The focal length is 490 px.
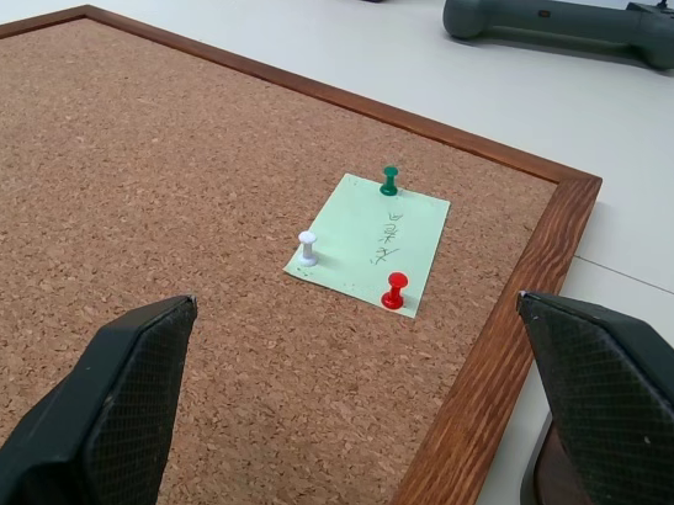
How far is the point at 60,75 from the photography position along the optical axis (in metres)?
0.29

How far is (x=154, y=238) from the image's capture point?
18.6 centimetres

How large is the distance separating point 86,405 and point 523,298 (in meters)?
0.08

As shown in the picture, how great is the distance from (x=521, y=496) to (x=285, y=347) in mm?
81

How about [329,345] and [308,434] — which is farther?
[329,345]

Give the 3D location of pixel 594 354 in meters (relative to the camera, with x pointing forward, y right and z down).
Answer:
(0.078, 0.041, 0.016)

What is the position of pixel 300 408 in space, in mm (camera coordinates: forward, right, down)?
(138, -11, 45)

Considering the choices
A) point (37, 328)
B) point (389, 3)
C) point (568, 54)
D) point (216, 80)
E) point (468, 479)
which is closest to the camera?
point (468, 479)

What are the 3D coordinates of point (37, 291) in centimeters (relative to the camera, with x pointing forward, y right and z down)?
(15.9, -10.3, 1.3)

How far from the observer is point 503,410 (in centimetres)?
14.3

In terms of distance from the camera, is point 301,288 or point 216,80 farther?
point 216,80

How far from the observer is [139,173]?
217mm

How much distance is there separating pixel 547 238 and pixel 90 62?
0.29m

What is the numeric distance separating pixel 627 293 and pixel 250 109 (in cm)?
21.1

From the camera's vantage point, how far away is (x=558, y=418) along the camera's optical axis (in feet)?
0.29

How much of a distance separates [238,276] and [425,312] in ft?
0.23

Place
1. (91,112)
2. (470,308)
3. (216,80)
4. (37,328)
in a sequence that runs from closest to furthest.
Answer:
(37,328) → (470,308) → (91,112) → (216,80)

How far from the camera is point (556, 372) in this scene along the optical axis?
0.09 metres

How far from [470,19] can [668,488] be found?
438 mm

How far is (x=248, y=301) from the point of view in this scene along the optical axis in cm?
16.7

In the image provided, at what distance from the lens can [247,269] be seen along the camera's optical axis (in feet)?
0.59

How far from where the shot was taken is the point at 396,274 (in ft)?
0.56

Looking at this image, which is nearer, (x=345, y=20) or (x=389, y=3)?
(x=345, y=20)
